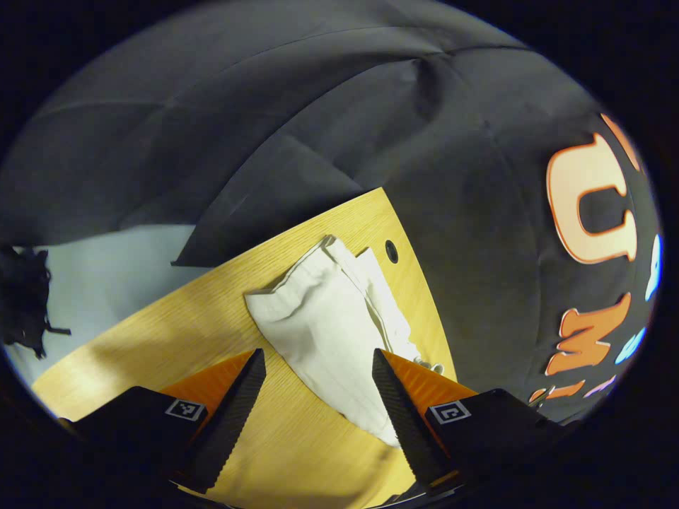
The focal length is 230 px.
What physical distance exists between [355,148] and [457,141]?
221 millimetres

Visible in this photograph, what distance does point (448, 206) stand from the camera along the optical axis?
0.41m

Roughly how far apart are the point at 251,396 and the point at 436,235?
1.536ft

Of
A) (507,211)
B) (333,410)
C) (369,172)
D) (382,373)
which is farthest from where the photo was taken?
(369,172)

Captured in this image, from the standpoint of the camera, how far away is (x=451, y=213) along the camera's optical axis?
0.42 metres

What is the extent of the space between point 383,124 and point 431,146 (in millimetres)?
107

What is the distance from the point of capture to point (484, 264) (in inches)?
16.51

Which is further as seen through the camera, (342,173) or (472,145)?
(342,173)

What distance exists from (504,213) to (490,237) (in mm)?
64

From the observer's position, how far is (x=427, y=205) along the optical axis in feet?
1.44

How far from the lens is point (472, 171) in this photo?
1.137 ft

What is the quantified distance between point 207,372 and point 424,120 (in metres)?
0.50

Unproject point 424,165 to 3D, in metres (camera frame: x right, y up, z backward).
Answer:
(0.171, 0.199, -0.395)

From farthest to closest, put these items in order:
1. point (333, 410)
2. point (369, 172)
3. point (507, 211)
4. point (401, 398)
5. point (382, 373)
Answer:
point (369, 172), point (507, 211), point (333, 410), point (382, 373), point (401, 398)

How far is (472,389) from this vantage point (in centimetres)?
58.9

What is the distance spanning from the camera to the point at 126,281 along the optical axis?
41.2cm

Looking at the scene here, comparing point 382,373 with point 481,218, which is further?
point 481,218

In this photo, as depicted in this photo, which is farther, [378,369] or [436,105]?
[436,105]

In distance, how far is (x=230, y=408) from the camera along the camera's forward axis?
69mm

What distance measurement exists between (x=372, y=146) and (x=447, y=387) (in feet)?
1.58

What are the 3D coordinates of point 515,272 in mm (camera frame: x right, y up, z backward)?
(382, -40, -380)

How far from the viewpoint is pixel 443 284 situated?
50.8 cm

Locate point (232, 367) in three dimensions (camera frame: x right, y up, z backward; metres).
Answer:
(-0.061, -0.075, -0.106)
